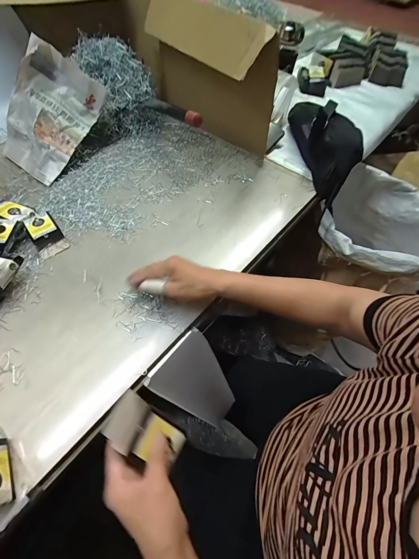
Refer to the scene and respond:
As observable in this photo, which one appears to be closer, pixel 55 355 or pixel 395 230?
pixel 55 355

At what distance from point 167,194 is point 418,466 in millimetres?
585

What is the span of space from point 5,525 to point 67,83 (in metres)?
0.792

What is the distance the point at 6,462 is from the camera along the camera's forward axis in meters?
0.327

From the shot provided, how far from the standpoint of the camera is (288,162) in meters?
0.689

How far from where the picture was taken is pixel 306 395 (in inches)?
22.32

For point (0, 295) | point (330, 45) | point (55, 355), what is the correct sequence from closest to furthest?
point (55, 355)
point (0, 295)
point (330, 45)

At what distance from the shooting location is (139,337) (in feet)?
1.416

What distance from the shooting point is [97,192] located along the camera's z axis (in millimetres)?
608

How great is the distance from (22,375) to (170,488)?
0.895 feet

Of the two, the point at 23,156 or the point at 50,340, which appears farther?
the point at 23,156

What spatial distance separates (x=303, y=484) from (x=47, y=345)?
39.0cm

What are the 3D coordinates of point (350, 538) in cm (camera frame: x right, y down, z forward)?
(10.7, 19.7, 20.9)

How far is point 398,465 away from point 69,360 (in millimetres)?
412

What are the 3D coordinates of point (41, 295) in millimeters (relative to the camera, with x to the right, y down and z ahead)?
(-295, 27, 467)

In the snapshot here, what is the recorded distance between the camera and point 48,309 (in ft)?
1.490

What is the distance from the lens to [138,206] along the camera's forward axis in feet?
1.926

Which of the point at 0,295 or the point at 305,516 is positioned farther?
the point at 0,295

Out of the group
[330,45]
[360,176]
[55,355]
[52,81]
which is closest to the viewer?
[55,355]

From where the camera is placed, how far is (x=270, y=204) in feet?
2.019

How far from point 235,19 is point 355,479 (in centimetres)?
67.6

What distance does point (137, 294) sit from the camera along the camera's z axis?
1.535ft

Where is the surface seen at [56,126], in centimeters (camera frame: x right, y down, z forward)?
(-35.1, -35.0, 61.3)
